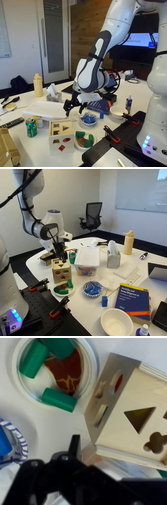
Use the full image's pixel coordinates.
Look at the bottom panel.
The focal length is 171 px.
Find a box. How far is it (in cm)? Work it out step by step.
Pixel: (116, 430)
Edges: (124, 460), (166, 374)
Size in pixels = sqrt((166 - 124)**2 + (460 - 374)**2) = 96 px
Physical size ~ 13.9 cm
Distance from the camera = focal length * physical size / size in pixels = 171 * 13.9 / 96 = 24.8 cm
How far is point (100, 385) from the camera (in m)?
0.32
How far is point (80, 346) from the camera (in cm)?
30.1
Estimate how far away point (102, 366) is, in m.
0.33
